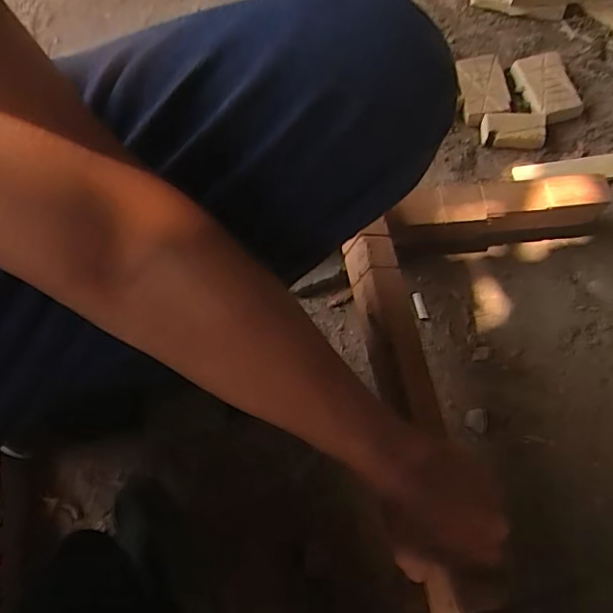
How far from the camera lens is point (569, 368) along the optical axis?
55.3 centimetres

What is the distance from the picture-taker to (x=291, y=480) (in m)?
0.51

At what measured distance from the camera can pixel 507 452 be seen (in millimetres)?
536

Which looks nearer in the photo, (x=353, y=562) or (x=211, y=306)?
(x=211, y=306)

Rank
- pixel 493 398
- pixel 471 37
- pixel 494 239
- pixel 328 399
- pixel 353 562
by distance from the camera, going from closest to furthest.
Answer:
pixel 328 399 < pixel 353 562 < pixel 493 398 < pixel 494 239 < pixel 471 37

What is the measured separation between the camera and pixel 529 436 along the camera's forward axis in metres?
0.54

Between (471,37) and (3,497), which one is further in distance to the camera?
(471,37)

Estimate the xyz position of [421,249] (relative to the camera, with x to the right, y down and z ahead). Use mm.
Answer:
(130, -65, 617)

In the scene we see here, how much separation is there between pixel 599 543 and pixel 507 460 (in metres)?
0.11

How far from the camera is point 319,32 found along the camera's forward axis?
9.73 inches

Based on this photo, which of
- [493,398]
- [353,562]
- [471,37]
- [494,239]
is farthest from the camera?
[471,37]

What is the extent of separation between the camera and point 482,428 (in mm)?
542

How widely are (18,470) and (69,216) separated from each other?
0.43 metres

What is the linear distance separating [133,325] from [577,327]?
0.50 metres

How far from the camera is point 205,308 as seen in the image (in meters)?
0.24

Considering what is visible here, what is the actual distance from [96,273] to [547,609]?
50.6cm

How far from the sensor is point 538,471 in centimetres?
53.1

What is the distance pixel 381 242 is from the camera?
48.8 cm

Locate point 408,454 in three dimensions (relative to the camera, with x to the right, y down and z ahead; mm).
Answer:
(63, 91, 339)

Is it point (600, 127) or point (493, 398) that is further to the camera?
point (600, 127)

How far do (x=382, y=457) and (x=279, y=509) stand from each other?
0.699 feet

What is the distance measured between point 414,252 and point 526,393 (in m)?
0.19

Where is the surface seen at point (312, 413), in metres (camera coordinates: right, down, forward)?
(0.003, 0.059, 0.298)
